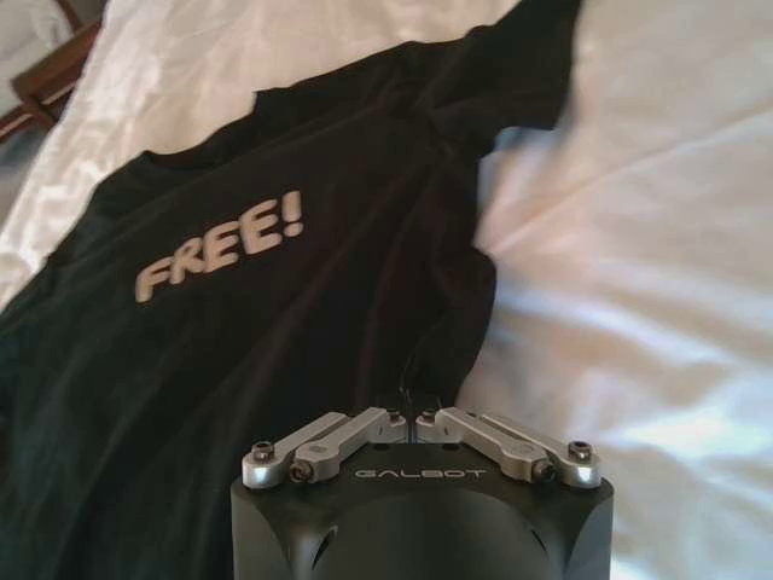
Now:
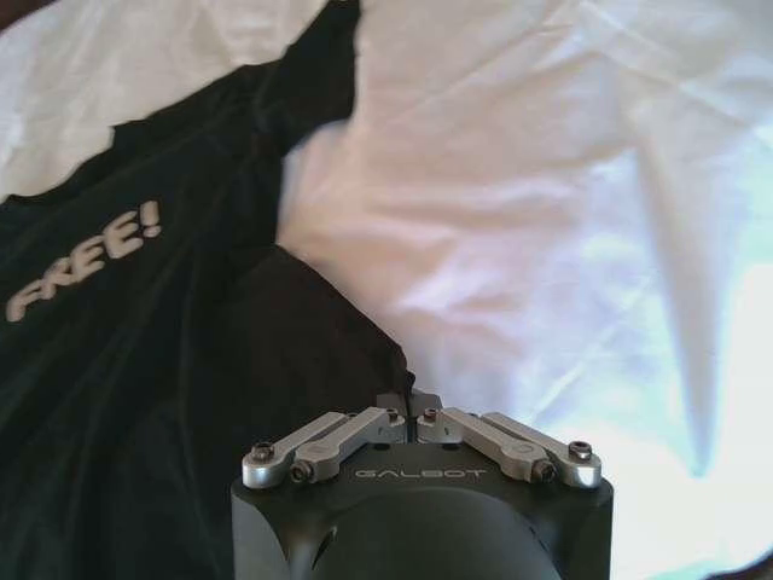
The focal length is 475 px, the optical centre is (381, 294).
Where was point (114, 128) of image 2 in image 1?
[256, 93]
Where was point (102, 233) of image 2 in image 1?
[238, 219]
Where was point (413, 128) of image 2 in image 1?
[659, 182]
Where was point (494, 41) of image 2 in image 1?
out of view
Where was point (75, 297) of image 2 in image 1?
[206, 290]
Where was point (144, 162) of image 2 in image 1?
[289, 142]
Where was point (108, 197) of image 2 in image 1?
[247, 177]
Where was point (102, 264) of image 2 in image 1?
[235, 257]
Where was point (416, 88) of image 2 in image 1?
[664, 124]
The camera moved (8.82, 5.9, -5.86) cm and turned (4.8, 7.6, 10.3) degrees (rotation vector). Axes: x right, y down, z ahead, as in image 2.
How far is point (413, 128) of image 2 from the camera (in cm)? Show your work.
Match in image 1: (659, 182)
Lens distortion: small
Corrected for the turn = (659, 182) rotated by (-4.8, -7.6, -10.3) degrees = (558, 190)
Disparity in x = 558 − 413 = 145 px
Pixels from centre = 558 − 381 = 177 px
Depth = (focal length × move right − pixels from centre × move ahead) / disparity = (475 × 8.82 − 177 × (-5.86)) / 145 = (4189.5 − (-1037.22)) / 145 = 5226.72 / 145 = 36.0 cm
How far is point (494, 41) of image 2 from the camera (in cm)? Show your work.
Match in image 1: out of view, so can't triangulate
Estimated depth ≈ 36.6 cm
